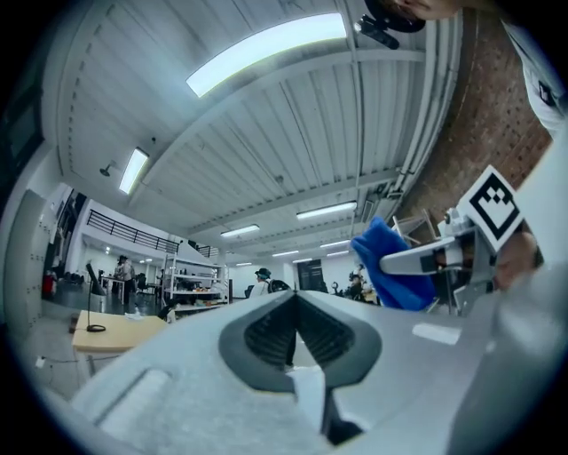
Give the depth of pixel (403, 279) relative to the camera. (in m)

0.128 metres

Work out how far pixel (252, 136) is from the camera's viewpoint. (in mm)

1376 millimetres

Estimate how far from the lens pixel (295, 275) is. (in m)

4.481 metres

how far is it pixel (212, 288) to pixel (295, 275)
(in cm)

269.2 centimetres

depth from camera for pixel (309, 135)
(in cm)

143.1 centimetres

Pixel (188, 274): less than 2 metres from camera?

No

